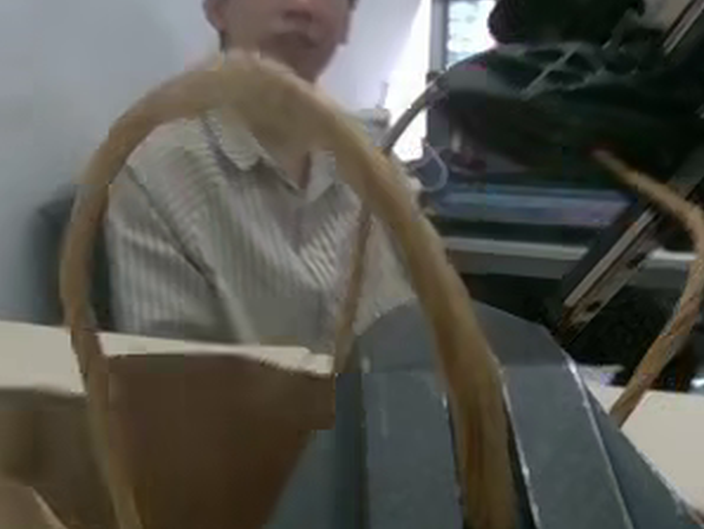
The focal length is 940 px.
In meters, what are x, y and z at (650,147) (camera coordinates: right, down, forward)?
(0.080, -0.032, 0.254)

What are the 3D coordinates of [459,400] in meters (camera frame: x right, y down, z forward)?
(0.008, 0.010, 0.069)

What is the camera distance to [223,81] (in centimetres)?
9.4

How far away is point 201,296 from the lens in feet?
3.031

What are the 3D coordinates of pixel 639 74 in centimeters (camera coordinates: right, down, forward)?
(7.6, -5.1, 25.1)

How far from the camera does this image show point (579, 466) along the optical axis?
0.218ft

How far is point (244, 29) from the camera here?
37.43 inches

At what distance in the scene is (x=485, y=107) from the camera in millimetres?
245

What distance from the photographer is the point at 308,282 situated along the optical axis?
95.3cm

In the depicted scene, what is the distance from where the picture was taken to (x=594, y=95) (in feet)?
0.804

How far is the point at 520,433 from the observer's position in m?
0.068

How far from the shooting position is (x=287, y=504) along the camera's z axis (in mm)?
66
